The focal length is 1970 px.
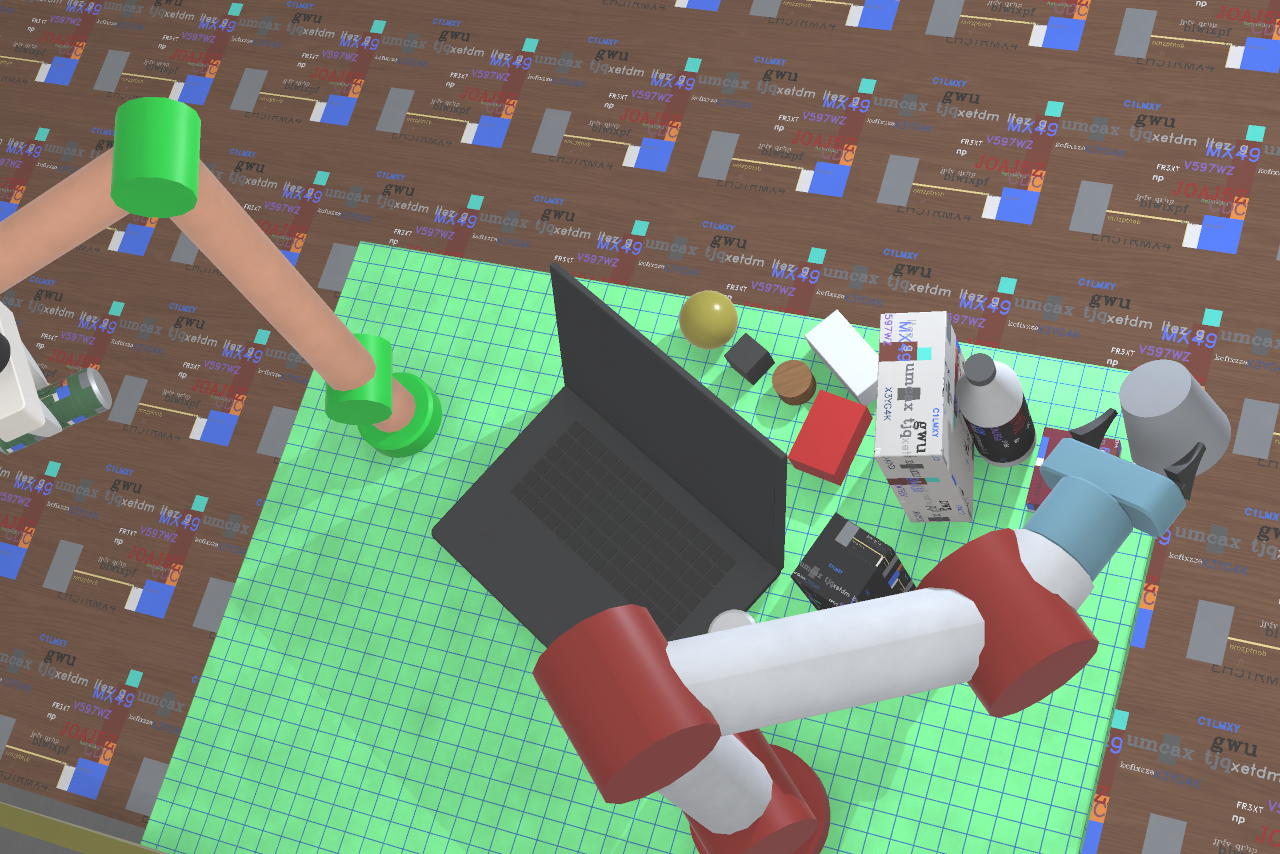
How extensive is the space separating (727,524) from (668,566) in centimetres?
8.0

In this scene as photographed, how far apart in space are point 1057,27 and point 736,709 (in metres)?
1.885

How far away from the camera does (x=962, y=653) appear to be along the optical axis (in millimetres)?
1616

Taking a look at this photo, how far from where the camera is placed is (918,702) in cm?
202.9

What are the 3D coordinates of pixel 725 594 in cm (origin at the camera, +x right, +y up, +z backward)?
(9.2, -18.1, -212.0)

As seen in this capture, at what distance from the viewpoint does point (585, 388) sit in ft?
7.298

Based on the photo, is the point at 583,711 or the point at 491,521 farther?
the point at 491,521

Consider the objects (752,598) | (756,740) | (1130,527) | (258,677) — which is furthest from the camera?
(258,677)

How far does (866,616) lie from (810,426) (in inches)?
21.42

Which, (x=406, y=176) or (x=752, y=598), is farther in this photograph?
(x=406, y=176)

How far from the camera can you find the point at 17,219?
184.1 cm

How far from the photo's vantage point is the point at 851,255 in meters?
3.105

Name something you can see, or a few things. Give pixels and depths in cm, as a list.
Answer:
- block (830, 437): 212.2 cm
- cylinder (794, 382): 216.9 cm

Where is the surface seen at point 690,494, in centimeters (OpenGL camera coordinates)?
(5.6, -7.5, -217.3)

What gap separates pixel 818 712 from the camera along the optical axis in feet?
5.263

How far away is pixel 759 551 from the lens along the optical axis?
6.953ft

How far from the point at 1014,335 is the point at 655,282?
59.1cm

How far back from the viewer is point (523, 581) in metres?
2.196
